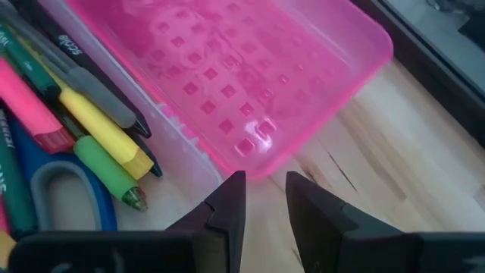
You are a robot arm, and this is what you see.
If the gripper were to line up with the green marker seen at (111, 176), would it shift left or right? Return JSON.

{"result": "left"}

tcp to the yellow marker seen at (102, 130) along the approach axis, how far
(Unit: cm) Return JSON.

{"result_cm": 1.1}

Compute the distance along the gripper's forward axis from the finger tips to the dark pen seen at (84, 80). (Unit: cm) Return JSON.

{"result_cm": 2.4}

